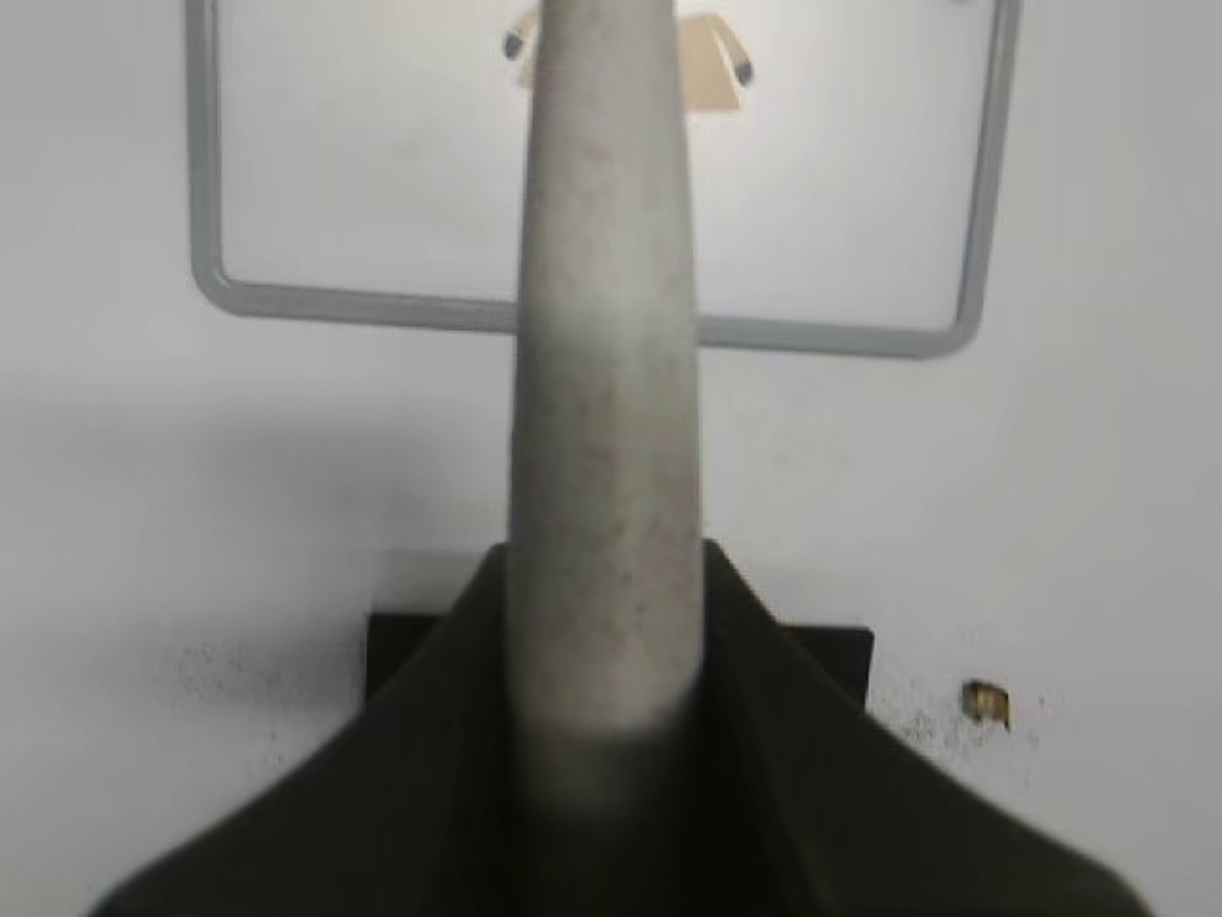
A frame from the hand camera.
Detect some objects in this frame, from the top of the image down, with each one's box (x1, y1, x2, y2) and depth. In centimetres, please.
white tray: [185, 0, 1022, 357], 25.1 cm
beige paper piece: [506, 8, 754, 113], 25.7 cm
small brown object: [962, 680, 1010, 732], 31.1 cm

